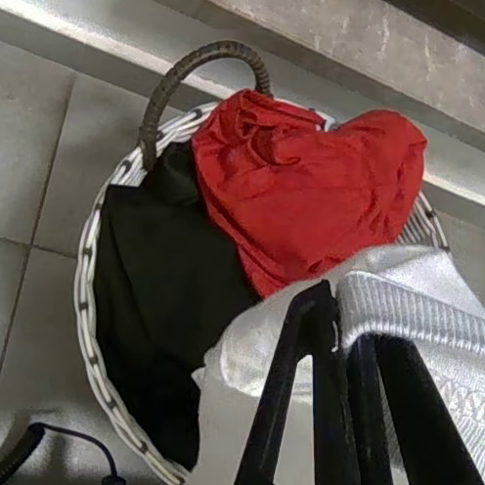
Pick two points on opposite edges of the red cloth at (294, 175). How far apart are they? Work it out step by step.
Physical size ~ 20.1 cm
Endpoints: (210, 214), (411, 123)
Size in the image = sqrt((411 - 210)**2 + (214 - 123)**2) = 221 px
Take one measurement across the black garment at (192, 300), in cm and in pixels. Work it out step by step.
Physical size ~ 13.4 cm
Endpoints: (99, 342), (245, 277)
Size in the image = sqrt((245 - 99)**2 + (342 - 277)**2) = 160 px
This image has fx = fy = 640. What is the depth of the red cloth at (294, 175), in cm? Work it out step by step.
Distance from the camera = focal length * physical size / size in the image = 640 * 20.1 / 221 = 58.2 cm
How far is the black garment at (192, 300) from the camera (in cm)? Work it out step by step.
Distance from the camera = focal length * physical size / size in the image = 640 * 13.4 / 160 = 53.6 cm
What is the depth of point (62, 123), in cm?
82.7
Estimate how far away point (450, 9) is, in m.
0.707
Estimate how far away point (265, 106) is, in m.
0.565
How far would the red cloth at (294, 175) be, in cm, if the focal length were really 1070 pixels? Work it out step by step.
Distance from the camera = focal length * physical size / size in the image = 1070 * 20.1 / 221 = 97.3 cm
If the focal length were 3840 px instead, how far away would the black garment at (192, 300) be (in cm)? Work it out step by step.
Distance from the camera = focal length * physical size / size in the image = 3840 * 13.4 / 160 = 321.6 cm
